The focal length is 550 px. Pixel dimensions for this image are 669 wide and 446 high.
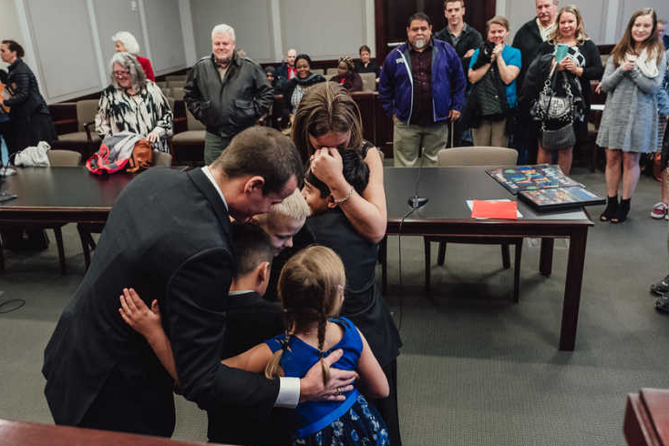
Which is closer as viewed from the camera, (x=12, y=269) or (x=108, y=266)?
(x=108, y=266)

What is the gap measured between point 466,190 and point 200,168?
6.27 feet

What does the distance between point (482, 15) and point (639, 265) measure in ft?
21.9

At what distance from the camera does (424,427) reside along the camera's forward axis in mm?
2220

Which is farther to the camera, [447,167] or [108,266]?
[447,167]

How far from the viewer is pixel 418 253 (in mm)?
3917

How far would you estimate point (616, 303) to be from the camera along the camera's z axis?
3093 millimetres

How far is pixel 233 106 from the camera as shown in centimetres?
406

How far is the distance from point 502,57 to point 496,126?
1.84ft

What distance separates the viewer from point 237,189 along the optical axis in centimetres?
116

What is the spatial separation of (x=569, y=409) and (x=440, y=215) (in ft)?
3.21

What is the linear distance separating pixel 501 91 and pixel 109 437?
450 centimetres

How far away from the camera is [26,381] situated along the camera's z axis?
8.69ft

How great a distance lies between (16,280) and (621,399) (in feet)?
12.2

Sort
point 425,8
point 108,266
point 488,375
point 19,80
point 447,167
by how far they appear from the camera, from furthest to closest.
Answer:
point 425,8, point 19,80, point 447,167, point 488,375, point 108,266

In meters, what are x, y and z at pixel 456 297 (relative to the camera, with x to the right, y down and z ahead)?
(0.72, 0.44, 3.25)

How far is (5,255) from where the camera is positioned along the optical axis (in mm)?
4216

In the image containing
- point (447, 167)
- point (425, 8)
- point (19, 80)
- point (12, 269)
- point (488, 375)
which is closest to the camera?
point (488, 375)

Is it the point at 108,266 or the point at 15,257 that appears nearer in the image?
the point at 108,266

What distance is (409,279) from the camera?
3.52 metres

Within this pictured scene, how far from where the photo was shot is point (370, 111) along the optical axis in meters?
6.16

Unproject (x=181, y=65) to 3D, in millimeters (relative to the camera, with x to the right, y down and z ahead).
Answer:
(-2959, -3045, 10581)

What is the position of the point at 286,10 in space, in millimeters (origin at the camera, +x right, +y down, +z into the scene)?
(-863, -3829, 9873)
